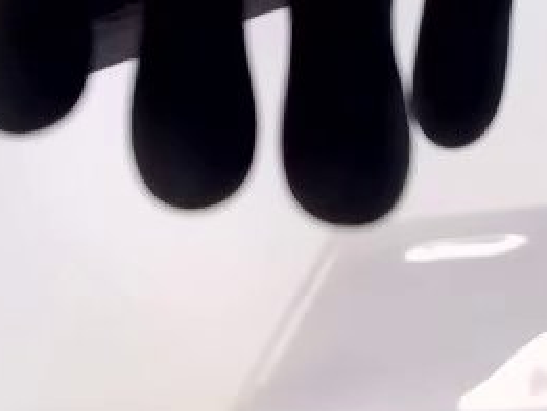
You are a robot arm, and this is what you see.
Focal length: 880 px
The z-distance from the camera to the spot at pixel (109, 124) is 40.2 centimetres.
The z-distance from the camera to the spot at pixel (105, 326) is 20.8 centimetres.
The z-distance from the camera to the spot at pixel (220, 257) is 23.3 centimetres.
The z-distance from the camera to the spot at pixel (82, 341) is 20.3 centimetres.
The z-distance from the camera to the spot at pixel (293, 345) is 12.6 centimetres.
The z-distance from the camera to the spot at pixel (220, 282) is 21.8 centimetres.
